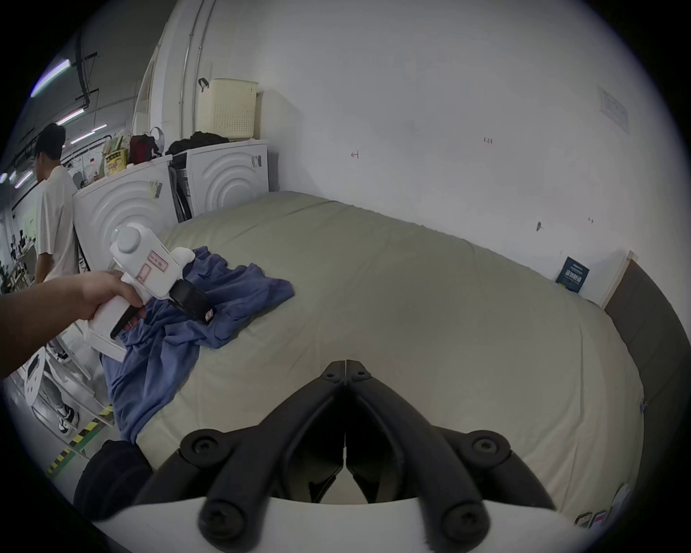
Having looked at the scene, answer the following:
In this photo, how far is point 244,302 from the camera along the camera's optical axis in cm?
35.2

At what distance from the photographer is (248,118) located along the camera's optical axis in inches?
41.39

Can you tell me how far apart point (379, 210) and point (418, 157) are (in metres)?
0.347

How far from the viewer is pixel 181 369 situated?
239 mm

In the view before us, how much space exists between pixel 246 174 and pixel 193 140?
428 millimetres

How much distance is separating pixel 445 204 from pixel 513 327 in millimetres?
663

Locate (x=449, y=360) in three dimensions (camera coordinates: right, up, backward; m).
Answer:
(0.179, -0.145, -0.306)

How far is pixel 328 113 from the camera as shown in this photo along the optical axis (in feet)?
3.010

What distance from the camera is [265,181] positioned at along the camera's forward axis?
1216 mm

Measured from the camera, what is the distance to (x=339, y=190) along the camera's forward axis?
112.2 centimetres

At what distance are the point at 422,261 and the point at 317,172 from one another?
91.8cm

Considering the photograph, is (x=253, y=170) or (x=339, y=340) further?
(x=253, y=170)

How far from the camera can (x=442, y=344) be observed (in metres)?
0.336

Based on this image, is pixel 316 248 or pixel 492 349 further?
pixel 316 248

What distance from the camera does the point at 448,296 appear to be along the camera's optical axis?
454 mm

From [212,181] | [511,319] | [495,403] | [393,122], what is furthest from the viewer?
[212,181]

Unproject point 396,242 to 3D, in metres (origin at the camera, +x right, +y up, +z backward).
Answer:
(0.174, 0.118, -0.678)

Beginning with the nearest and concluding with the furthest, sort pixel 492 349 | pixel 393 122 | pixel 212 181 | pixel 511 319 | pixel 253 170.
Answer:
1. pixel 492 349
2. pixel 511 319
3. pixel 393 122
4. pixel 212 181
5. pixel 253 170

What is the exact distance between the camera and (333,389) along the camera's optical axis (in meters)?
0.080

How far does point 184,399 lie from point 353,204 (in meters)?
1.124

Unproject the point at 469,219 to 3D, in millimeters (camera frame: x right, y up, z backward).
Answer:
(573, 266, -812)

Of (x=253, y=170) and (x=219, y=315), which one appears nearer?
(x=219, y=315)

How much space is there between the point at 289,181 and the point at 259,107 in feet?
2.331
